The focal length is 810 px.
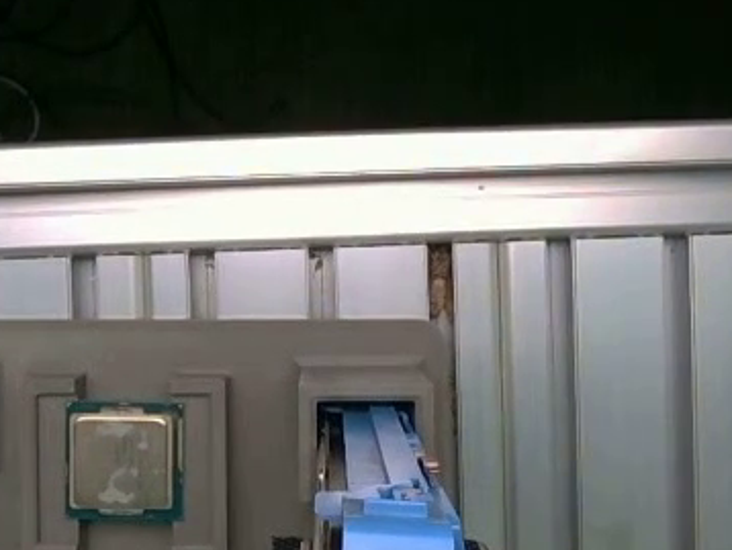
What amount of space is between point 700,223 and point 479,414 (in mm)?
99

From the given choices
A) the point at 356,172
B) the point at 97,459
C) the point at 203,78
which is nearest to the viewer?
the point at 97,459

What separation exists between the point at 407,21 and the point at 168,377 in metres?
0.921

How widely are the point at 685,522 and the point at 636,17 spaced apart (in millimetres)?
969

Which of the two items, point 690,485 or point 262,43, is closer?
point 690,485

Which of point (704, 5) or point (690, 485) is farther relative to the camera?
point (704, 5)

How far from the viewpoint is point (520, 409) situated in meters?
0.277

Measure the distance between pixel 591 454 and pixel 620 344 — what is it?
0.127 ft

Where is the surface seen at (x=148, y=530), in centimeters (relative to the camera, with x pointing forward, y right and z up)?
(26.2, -7.1, -8.3)

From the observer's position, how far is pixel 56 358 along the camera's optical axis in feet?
0.846

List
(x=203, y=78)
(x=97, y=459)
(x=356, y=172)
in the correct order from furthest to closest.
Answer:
(x=203, y=78) > (x=356, y=172) > (x=97, y=459)

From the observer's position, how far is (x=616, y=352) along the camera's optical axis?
0.913 ft

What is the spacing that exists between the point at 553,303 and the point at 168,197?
135 millimetres

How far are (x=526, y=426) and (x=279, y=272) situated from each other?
99 millimetres

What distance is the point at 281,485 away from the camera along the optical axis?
0.264 meters

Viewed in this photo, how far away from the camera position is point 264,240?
0.271 metres

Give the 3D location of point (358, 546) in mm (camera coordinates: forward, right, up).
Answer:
(130, -1, -44)

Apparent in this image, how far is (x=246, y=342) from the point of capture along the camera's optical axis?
264 mm

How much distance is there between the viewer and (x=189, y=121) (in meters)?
1.085

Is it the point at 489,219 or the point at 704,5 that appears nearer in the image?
the point at 489,219

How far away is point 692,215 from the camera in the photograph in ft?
0.910

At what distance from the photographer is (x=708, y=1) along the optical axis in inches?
43.75

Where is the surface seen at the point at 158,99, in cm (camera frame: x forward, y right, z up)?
(108.2, -28.2, 23.9)
